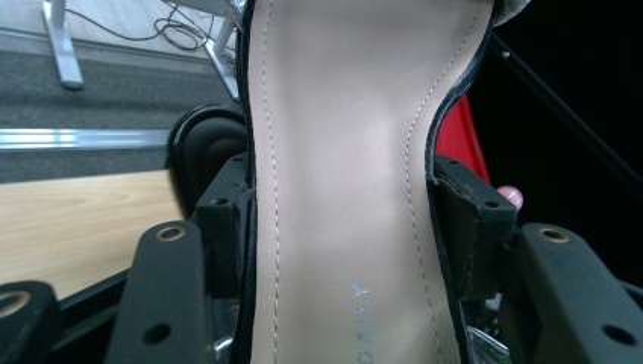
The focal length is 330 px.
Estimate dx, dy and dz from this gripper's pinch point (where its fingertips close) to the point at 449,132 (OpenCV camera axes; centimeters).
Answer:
(12.9, -4.7, 23.6)

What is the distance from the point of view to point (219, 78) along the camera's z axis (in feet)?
6.341

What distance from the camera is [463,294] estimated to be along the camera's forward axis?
80 millimetres

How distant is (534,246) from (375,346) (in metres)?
0.040

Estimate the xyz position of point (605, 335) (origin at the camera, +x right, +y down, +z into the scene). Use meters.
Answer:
(0.042, 0.022, 0.048)

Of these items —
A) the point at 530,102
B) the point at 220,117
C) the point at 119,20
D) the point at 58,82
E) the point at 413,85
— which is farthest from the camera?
the point at 119,20

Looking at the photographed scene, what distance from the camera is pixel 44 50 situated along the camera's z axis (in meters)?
1.353

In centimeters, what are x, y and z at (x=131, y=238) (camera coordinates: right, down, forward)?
(-25.7, 7.6, 44.2)

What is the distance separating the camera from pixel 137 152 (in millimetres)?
1317

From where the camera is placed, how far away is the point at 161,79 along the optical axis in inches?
65.08

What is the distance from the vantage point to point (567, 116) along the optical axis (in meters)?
0.998

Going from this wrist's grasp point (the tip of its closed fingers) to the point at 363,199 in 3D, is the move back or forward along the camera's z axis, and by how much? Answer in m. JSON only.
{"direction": "back", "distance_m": 0.022}

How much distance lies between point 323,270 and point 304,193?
0.020 metres

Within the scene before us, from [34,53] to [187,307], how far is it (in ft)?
5.843

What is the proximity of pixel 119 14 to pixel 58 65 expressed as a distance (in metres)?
0.632

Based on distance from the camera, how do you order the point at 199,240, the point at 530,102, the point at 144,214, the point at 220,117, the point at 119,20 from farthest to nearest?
the point at 119,20 > the point at 530,102 > the point at 144,214 > the point at 220,117 > the point at 199,240

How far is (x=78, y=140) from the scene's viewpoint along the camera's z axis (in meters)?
1.201

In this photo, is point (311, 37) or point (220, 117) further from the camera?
point (220, 117)

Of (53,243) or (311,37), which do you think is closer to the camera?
(311,37)

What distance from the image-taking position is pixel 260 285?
7.8cm

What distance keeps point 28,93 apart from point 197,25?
1.225m

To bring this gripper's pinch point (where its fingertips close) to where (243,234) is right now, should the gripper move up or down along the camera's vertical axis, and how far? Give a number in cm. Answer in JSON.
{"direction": "down", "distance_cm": 1.7}

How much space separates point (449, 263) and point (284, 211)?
0.144 feet

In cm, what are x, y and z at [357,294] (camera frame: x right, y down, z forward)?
(0.8, 2.7, 7.8)

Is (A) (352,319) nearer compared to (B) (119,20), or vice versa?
(A) (352,319)

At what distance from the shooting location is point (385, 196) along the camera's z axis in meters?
0.086

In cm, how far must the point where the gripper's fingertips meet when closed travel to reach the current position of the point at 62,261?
42.7
